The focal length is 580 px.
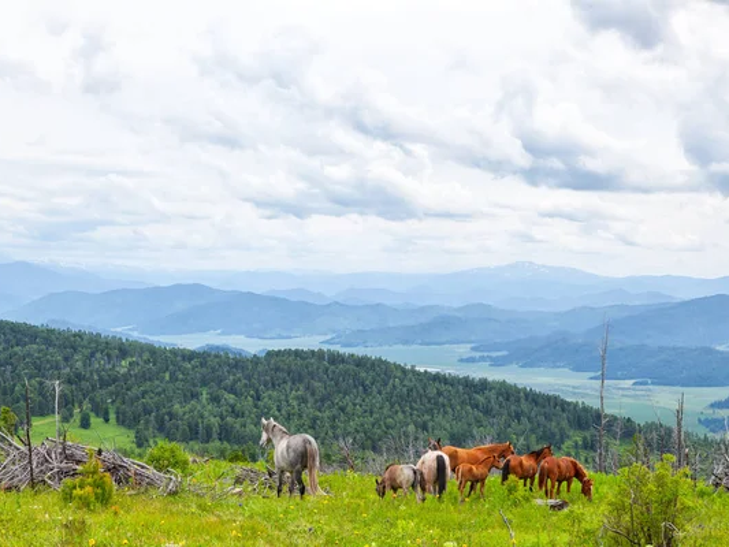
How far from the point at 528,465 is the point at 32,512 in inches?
649

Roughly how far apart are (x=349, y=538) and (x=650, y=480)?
23.3ft

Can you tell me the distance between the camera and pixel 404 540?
13839mm

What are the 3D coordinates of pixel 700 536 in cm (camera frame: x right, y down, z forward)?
(720, 565, 1232)

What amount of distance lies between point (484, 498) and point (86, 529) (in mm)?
13650

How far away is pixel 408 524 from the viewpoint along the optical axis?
50.3 feet

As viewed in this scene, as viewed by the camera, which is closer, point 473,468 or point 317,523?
point 317,523

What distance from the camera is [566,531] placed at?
15.1 meters

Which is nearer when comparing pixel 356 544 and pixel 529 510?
pixel 356 544

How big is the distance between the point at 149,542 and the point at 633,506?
10233mm

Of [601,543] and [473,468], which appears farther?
[473,468]

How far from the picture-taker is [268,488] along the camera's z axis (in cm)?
2323

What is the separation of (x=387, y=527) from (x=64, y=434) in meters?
10.7

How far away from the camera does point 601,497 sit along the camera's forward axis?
2155 centimetres

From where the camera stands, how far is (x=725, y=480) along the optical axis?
73.9 ft

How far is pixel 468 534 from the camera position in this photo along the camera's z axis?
605 inches

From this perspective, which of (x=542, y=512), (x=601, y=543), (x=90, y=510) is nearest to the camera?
(x=601, y=543)

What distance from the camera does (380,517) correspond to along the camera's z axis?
17.3 meters

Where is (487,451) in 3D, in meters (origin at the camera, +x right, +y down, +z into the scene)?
(5.12, 7.45, 23.99)

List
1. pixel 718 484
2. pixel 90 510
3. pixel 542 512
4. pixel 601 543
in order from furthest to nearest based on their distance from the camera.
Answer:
pixel 718 484
pixel 542 512
pixel 90 510
pixel 601 543

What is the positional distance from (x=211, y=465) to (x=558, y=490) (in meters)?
15.3

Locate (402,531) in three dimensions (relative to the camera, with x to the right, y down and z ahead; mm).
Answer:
(979, 6593, 14737)

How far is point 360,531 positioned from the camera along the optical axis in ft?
49.4
